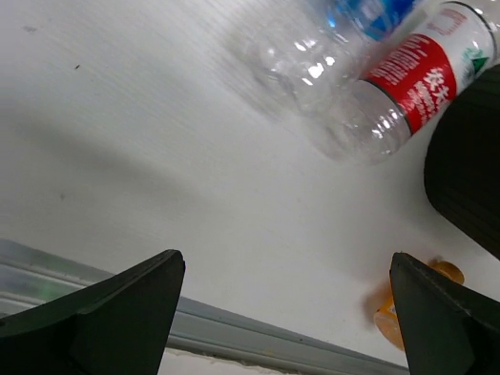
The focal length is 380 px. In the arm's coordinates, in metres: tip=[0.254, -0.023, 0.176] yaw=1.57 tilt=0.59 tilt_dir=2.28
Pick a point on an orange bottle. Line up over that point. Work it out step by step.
Orange bottle: at (386, 321)
Spot straight below the gripper: (193, 142)
Offset right in the image ≈ 0.184 m
Offset up in the image ≈ -0.232 m
Image right, in the arm's axes = (cos(yaw), sin(yaw)) = (cos(1.57), sin(1.57)) = (0.001, 1.000)
Image up, in the arm's axes = (-sin(yaw), cos(yaw)) = (-1.000, 0.001)
Move = offset right × image right + offset up × image up = 0.184 × (0.001, 1.000) + (-0.232) × (-1.000, 0.001) = (0.232, 0.184) m
Goal = tip + move = (0.254, -0.023) + (0.232, 0.184) = (0.486, 0.161) m
Distance to move = √(0.232² + 0.184²) = 0.296 m
Lined up to begin with (within 0.02 m)? 0.296 ≥ 0.02, so no
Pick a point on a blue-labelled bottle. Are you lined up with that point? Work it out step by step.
Blue-labelled bottle: at (317, 44)
Spot straight below the gripper: (193, 142)
Offset right in the image ≈ 0.101 m
Offset up in the image ≈ 0.063 m
Image right, in the arm's axes = (cos(yaw), sin(yaw)) = (cos(1.57), sin(1.57)) = (0.001, 1.000)
Image up, in the arm's axes = (-sin(yaw), cos(yaw)) = (-1.000, 0.001)
Move = offset right × image right + offset up × image up = 0.101 × (0.001, 1.000) + 0.063 × (-1.000, 0.001) = (-0.063, 0.101) m
Goal = tip + move = (0.254, -0.023) + (-0.063, 0.101) = (0.191, 0.078) m
Distance to move = √((-0.063)² + 0.101²) = 0.119 m
Lined up (within 0.02 m)? 0.119 ≥ 0.02, so no
